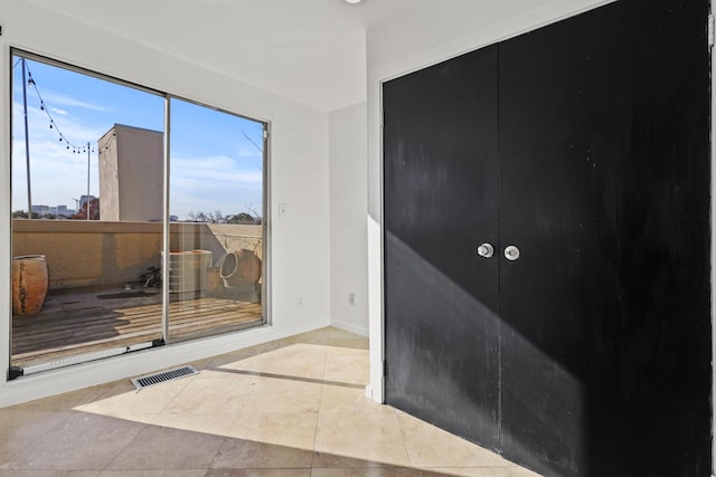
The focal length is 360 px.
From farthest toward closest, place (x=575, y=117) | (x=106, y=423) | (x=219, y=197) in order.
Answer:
(x=219, y=197)
(x=106, y=423)
(x=575, y=117)

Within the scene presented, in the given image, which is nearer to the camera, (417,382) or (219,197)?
(417,382)

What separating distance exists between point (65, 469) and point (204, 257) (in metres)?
1.85

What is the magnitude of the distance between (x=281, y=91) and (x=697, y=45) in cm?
311

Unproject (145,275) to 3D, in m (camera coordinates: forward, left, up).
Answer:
(3.00, 1.75, -0.31)

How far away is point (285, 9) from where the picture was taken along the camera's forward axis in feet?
7.45

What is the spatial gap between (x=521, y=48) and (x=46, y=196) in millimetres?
3027

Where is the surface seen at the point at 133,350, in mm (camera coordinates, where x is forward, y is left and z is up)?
(2805, 1735, -866)

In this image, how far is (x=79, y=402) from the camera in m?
2.30

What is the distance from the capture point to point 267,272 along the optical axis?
3.67 meters

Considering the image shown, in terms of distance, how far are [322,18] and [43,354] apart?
9.69 feet

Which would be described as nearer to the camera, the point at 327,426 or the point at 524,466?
the point at 524,466

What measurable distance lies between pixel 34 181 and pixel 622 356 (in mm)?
3440

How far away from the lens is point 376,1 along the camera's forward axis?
214 centimetres

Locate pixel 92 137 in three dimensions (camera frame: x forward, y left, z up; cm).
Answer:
(265, 194, 74)

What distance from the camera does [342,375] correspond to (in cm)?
277

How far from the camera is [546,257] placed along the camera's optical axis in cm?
164

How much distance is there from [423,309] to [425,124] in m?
1.07

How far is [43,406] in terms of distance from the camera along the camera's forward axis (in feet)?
7.36

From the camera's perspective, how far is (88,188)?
2.63m

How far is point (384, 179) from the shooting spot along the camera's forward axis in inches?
90.7

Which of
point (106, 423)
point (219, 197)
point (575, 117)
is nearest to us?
point (575, 117)

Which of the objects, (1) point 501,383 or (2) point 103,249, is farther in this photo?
(2) point 103,249
